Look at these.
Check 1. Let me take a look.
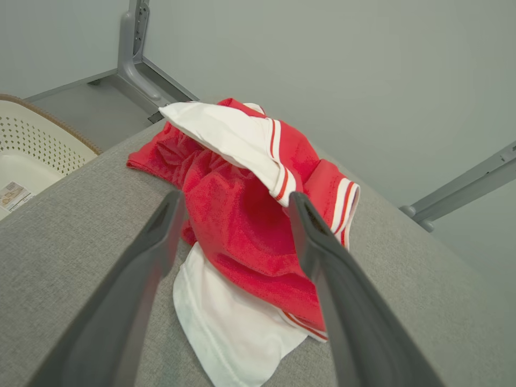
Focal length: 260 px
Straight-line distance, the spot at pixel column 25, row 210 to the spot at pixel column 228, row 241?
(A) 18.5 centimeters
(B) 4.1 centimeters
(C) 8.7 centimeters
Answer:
(A)
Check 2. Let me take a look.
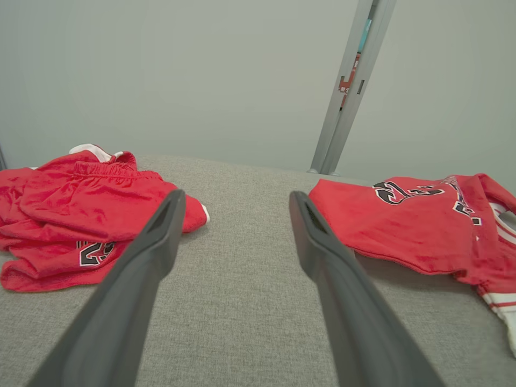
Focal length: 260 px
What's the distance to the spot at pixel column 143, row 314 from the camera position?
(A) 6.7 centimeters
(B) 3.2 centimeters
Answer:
(A)
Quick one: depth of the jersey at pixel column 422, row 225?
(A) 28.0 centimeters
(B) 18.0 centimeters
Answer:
(A)
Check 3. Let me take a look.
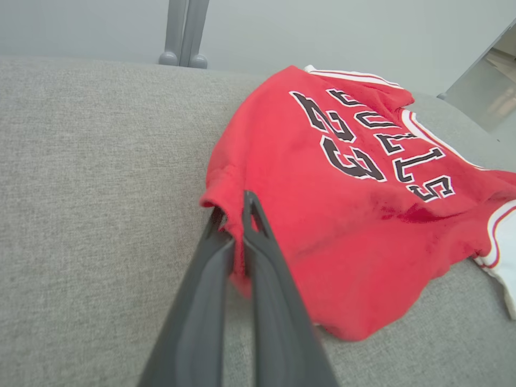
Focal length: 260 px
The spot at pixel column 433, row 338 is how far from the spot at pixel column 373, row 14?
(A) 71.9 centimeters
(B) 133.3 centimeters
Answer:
(A)
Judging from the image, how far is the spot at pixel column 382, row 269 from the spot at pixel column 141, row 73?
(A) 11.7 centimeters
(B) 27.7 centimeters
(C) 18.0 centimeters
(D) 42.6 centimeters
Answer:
(B)
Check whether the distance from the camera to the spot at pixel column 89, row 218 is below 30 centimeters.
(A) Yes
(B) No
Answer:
(A)
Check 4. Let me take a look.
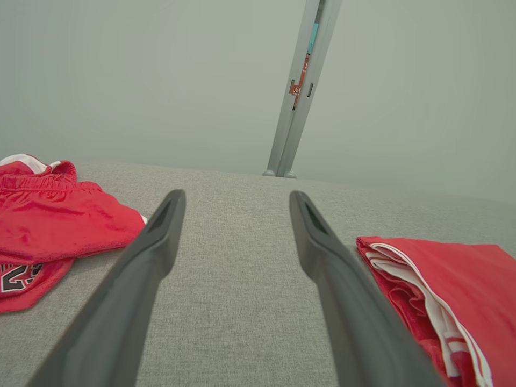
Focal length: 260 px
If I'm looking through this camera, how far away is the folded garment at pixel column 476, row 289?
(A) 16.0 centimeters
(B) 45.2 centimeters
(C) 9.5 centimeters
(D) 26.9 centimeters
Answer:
(D)
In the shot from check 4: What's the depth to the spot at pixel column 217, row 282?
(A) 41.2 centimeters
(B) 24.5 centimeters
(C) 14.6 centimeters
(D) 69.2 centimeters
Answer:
(B)
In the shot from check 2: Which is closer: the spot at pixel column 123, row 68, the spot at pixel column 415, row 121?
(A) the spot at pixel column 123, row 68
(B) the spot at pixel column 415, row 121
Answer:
(A)
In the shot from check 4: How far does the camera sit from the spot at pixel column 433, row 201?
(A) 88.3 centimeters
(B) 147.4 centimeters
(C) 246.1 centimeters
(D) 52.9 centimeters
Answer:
(D)
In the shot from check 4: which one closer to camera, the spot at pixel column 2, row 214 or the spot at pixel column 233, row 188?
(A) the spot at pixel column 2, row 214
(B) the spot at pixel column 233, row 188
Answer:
(A)
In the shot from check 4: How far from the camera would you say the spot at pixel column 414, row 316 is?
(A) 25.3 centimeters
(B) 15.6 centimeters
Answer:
(A)
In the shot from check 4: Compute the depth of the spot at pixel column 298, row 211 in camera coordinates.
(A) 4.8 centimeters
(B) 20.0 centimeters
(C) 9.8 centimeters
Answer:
(C)
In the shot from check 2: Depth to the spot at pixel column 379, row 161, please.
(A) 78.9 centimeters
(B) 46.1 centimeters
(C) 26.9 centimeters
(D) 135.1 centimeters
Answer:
(A)
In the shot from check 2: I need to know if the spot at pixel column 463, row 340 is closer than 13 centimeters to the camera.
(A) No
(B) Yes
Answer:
(A)
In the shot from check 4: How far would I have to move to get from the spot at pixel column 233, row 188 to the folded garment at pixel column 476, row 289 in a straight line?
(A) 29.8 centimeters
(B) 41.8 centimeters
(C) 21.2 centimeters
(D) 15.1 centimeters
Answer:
(A)
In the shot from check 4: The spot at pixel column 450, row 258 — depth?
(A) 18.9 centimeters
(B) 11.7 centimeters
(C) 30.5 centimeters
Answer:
(C)
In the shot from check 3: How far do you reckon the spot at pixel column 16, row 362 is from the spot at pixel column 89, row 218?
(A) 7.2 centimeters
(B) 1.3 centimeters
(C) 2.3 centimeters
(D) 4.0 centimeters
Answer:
(A)
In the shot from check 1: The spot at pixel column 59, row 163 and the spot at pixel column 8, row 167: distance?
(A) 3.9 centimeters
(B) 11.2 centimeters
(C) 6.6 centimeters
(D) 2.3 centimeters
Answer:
(B)
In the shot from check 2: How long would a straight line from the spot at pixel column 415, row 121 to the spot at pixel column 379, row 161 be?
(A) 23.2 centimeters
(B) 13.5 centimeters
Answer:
(B)
